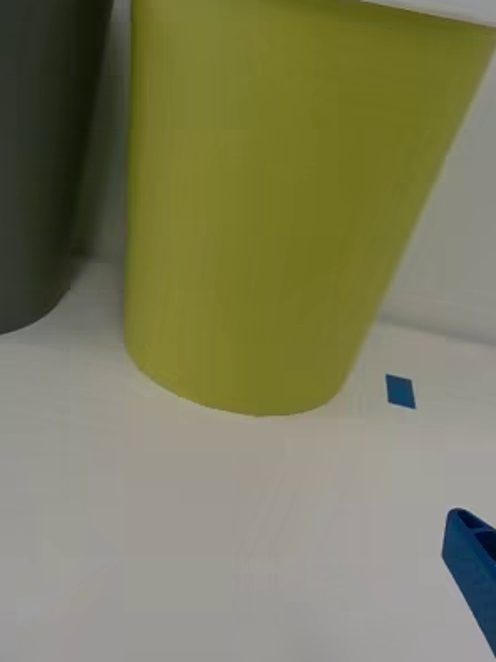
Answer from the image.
How much distance separates the camera from the surface at [173, 247] (cm)?
Answer:
35.6 centimeters.
nearer the camera? the surface at [252, 548] or the surface at [372, 279]
Answer:
The surface at [252, 548].
What's the depth of the surface at [289, 651] in this frame (cm)?
Answer:
26.2 centimeters.
Give me the direct distance from the surface at [433, 351] to the surface at [289, 651]. In cm, please.
Answer:
31.5 centimeters.
need distance the surface at [294, 294] to the surface at [372, 279]
In cm, please.
Answer:
4.9 centimeters.
I'd like the distance from the camera to the surface at [225, 149]. In cm, please.
Answer:
31.8 centimeters.
Work out how far the surface at [433, 351] is from the camera's viewpoint. In cm, please.
Answer:
52.7 centimeters.
distance from camera to the surface at [294, 294] (cm)?
Answer:
35.6 centimeters.
